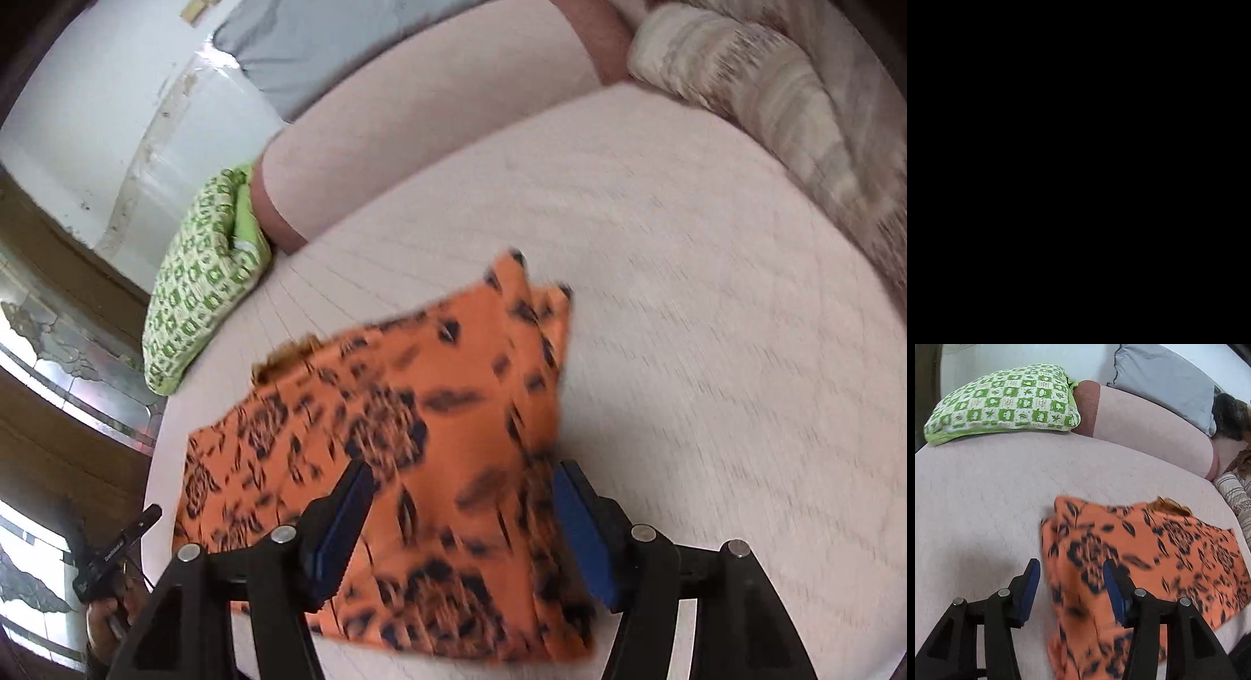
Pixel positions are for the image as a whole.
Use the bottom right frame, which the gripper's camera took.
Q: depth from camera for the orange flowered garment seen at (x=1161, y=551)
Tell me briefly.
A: The distance from the camera to the orange flowered garment seen at (x=1161, y=551) is 8.4 inches.
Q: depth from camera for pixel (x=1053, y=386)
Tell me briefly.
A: The distance from the camera to pixel (x=1053, y=386) is 14.3 inches.
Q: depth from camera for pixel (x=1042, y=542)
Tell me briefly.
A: The distance from the camera to pixel (x=1042, y=542) is 7.6 inches.
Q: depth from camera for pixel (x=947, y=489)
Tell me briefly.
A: The distance from the camera to pixel (x=947, y=489) is 8.7 inches.
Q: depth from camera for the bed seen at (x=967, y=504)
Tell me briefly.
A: The distance from the camera to the bed seen at (x=967, y=504) is 8.3 inches.
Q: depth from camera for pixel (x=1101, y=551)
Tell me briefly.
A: The distance from the camera to pixel (x=1101, y=551) is 7.4 inches.
